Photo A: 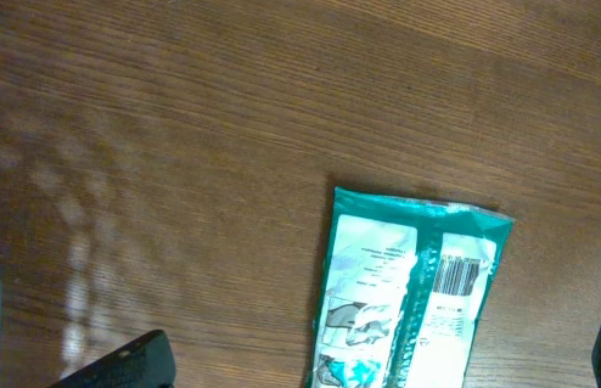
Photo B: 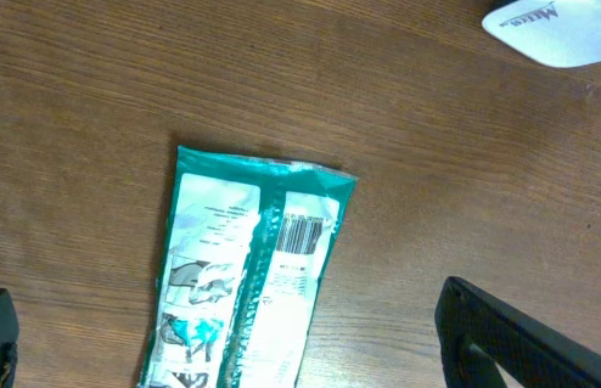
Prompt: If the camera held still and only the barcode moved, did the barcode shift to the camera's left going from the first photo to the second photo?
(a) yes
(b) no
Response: a

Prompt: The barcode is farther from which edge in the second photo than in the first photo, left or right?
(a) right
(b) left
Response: a

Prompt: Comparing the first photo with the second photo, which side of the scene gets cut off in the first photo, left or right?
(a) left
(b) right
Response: b

